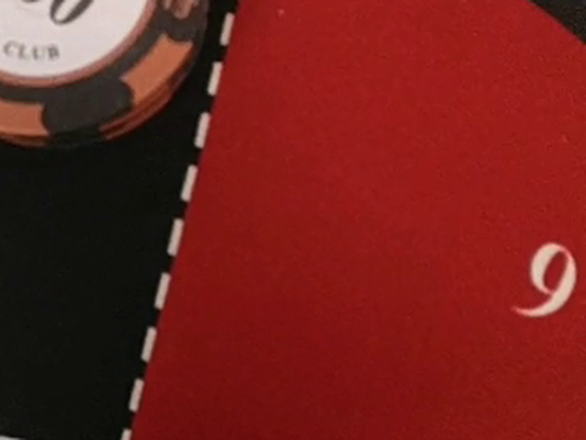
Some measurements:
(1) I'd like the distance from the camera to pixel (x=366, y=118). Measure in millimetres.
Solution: 93
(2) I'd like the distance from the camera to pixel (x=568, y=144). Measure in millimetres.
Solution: 101
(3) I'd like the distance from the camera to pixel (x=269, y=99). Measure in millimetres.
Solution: 90
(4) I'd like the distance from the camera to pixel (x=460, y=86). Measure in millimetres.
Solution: 97
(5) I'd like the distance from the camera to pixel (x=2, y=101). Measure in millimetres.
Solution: 69
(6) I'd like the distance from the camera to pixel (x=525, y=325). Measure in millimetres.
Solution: 99
